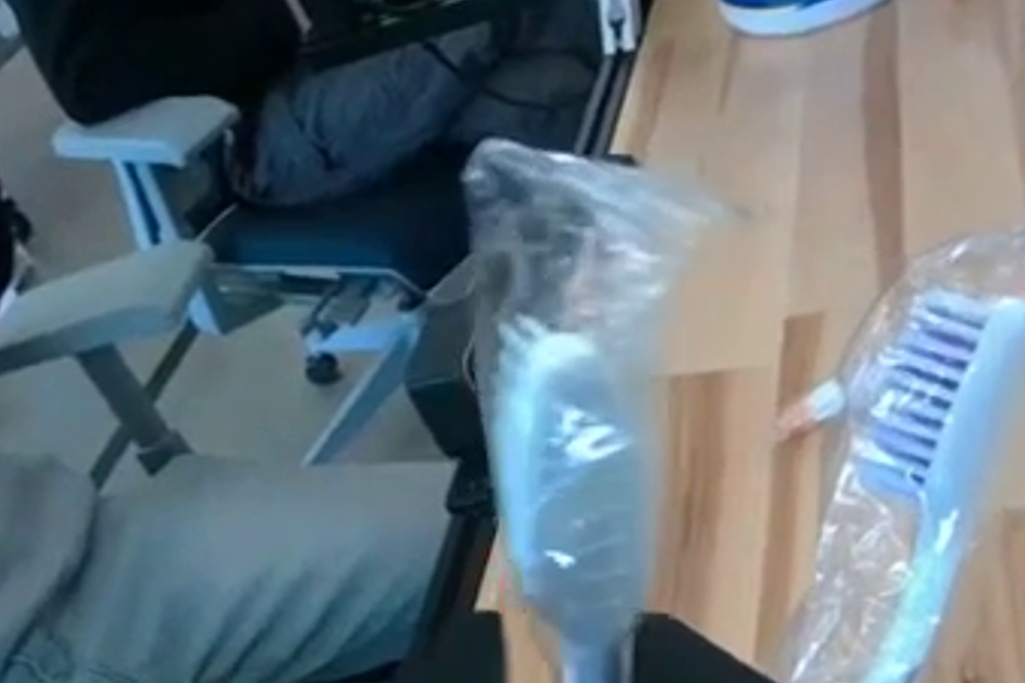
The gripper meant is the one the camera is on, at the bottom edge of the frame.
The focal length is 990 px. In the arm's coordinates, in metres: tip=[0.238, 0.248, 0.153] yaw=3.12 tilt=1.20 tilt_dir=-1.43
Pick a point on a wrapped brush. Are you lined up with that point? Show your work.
Wrapped brush: at (563, 512)
Where the gripper would land if it went straight down: (570, 651)
Offset right in the image ≈ 0.005 m
Offset up in the image ≈ 0.005 m
Image right, in the arm's axes = (cos(yaw), sin(yaw)) = (cos(3.12), sin(3.12)) = (-1.000, 0.022)
Image up, in the arm's axes = (-sin(yaw), cos(yaw)) = (-0.022, -1.000)
Move = offset right × image right + offset up × image up = 0.005 × (-1.000, 0.022) + 0.005 × (-0.022, -1.000) = (-0.005, -0.005) m
New position = tip + move = (0.238, 0.248) + (-0.005, -0.005) = (0.233, 0.243) m
Distance to move = √((-0.005)² + (-0.005)²) = 0.007 m
Lined up (within 0.02 m)? 0.007 < 0.02, so yes
